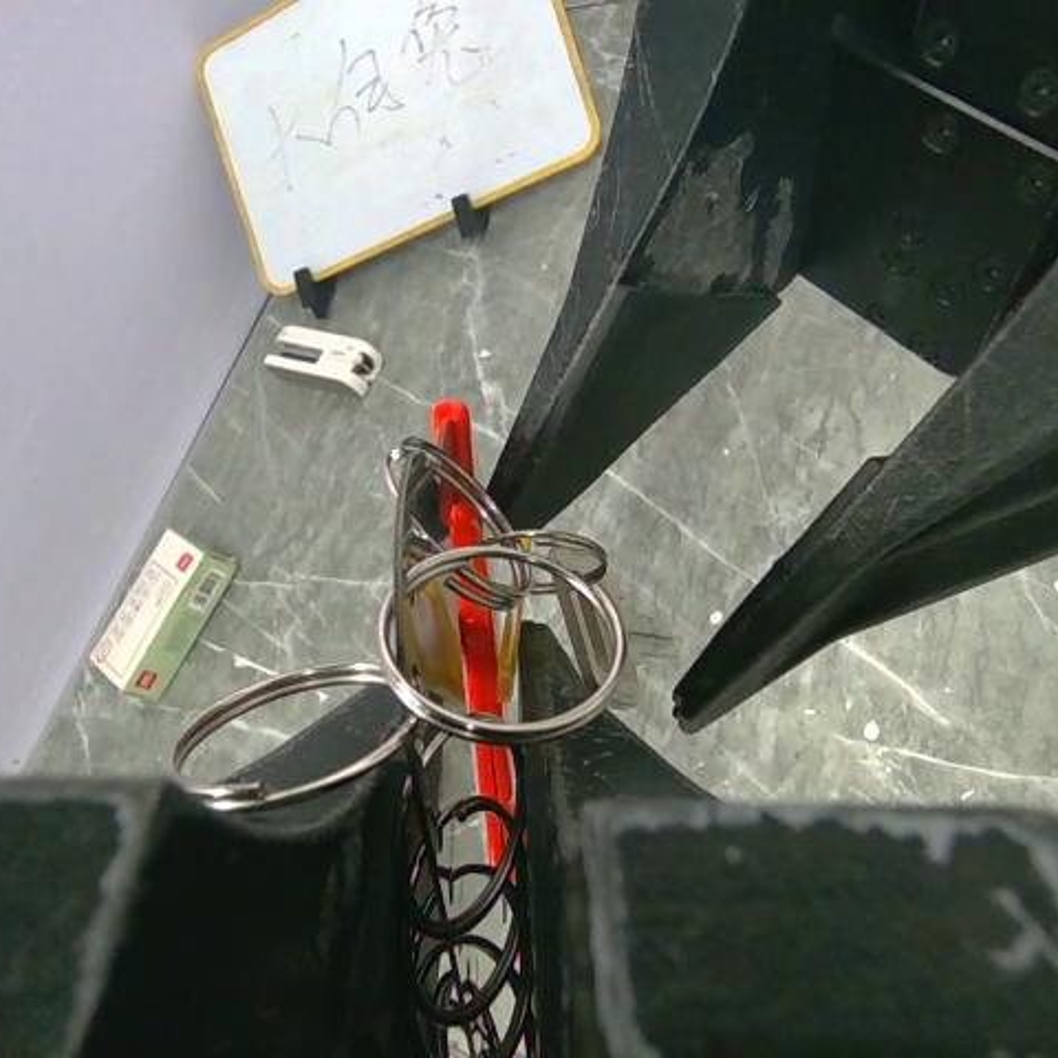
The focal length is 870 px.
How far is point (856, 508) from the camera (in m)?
0.11
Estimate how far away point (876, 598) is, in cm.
13.4
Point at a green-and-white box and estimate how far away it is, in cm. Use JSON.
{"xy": [170, 600], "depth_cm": 60.2}
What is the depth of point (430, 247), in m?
0.68
